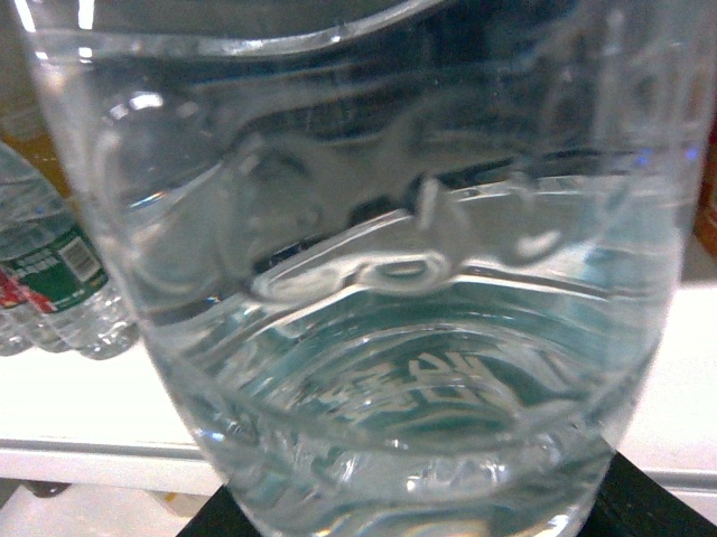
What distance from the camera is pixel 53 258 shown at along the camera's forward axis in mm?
318

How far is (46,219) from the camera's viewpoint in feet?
1.014

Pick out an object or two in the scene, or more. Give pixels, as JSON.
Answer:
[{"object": "water bottle", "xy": [359, 281]}]

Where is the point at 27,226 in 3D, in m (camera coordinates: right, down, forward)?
(-0.231, -0.034, 0.302)

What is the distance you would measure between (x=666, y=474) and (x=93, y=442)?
1.174ft

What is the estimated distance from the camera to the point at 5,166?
0.284m

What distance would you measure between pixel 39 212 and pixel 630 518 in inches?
14.38

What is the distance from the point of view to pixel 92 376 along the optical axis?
37.5cm

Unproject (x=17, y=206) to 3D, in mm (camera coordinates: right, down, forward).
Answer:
(-233, -46, 295)

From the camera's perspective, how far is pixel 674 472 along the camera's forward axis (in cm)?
21.6

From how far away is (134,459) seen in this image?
0.989 ft

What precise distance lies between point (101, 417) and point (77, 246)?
0.428 ft

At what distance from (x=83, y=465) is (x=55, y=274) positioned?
140mm

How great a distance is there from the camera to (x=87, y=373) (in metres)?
0.380

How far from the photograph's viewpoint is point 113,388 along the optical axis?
1.171ft
